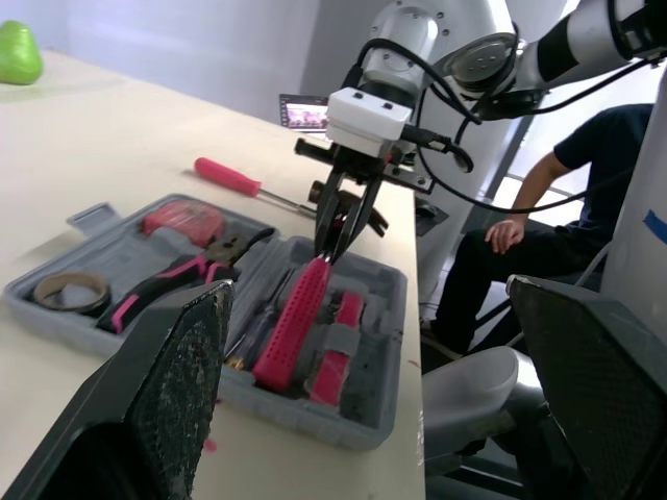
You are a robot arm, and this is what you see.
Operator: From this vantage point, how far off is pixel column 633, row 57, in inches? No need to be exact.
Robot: Estimated at 13 in.
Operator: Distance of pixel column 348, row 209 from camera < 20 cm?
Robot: No.
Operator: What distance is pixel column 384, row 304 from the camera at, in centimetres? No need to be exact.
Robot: Approximately 34 cm.
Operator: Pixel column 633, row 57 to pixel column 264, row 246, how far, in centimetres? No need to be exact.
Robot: About 33 cm apart.
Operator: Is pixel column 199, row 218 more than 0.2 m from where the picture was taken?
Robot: Yes.
